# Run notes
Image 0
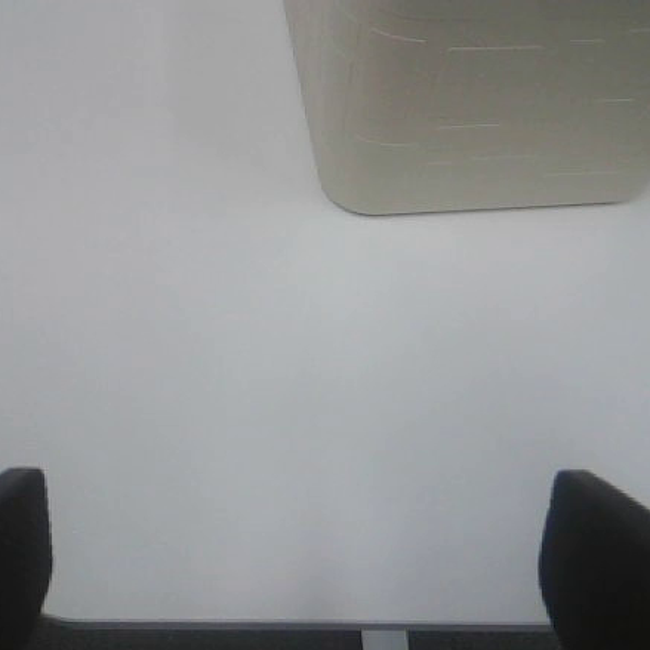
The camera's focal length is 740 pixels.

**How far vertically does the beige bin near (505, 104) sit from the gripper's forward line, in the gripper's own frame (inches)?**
1.8 in up

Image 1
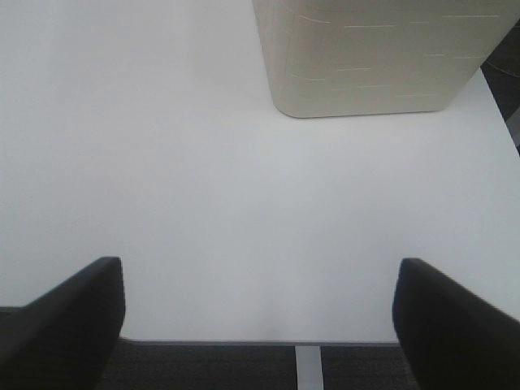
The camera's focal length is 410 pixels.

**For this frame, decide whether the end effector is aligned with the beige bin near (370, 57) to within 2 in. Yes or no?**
no

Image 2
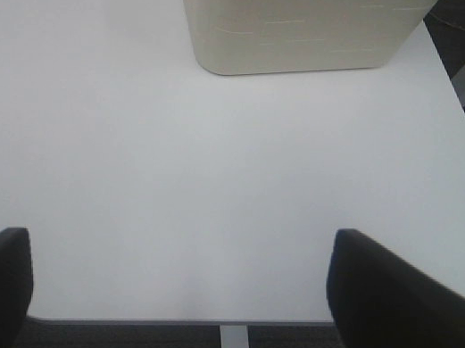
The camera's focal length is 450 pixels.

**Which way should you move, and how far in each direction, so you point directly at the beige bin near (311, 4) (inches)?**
4.4 in to the right, 1.9 in up

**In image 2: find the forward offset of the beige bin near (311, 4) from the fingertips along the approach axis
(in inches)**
10.9 in

